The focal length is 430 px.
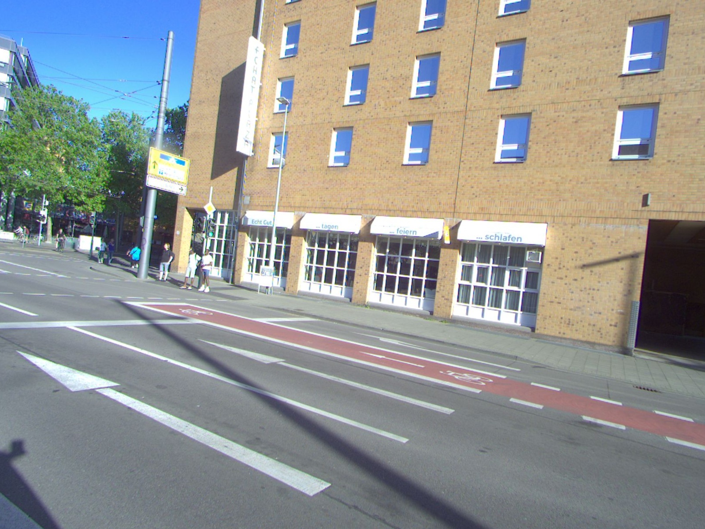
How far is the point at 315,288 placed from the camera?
20931 mm

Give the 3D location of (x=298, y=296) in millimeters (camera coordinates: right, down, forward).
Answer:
(-2600, 1497, 20787)

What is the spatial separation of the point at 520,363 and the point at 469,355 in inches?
53.2

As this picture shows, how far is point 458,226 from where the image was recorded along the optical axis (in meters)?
17.3

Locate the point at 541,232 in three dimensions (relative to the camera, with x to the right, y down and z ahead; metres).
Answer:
(6.68, -1.10, 15.47)

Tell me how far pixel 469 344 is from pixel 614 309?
5672 millimetres

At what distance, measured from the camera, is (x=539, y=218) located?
51.8 feet

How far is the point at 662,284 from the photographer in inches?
1077

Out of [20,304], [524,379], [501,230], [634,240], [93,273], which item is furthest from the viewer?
[93,273]

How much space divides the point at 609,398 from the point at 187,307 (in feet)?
35.3

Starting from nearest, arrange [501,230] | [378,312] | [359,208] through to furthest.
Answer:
[501,230] → [378,312] → [359,208]

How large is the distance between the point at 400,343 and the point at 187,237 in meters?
18.9

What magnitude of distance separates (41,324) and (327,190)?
47.5 feet

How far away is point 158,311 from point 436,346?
7.46 m

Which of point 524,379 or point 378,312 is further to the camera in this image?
point 378,312

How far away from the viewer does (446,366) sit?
29.1 ft

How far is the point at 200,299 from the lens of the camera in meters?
15.9

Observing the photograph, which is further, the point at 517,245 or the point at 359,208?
the point at 359,208

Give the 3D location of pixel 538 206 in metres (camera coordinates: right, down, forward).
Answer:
(6.73, -2.01, 15.85)

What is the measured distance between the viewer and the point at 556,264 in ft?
50.4

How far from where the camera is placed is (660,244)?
1957 centimetres

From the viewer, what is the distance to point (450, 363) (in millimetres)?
9310
